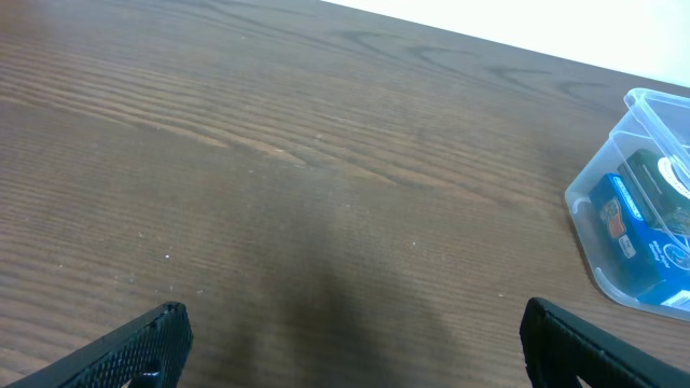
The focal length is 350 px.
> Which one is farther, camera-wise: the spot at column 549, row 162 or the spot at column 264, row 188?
the spot at column 549, row 162
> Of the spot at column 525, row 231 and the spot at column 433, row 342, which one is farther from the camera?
the spot at column 525, row 231
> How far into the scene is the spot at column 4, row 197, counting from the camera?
approximately 215 millimetres
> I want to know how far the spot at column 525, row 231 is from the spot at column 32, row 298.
approximately 317 millimetres
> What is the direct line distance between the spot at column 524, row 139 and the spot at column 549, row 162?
approximately 34 millimetres
